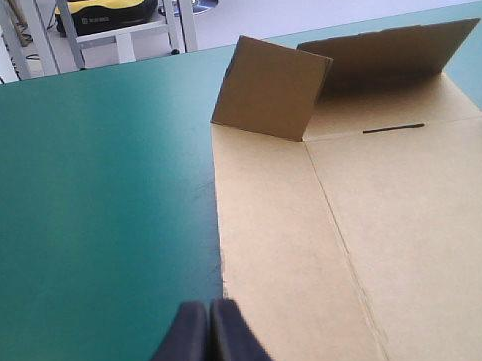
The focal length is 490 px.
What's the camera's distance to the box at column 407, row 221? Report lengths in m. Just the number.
0.384
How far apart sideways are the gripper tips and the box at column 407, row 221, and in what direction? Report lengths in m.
0.158 to the right
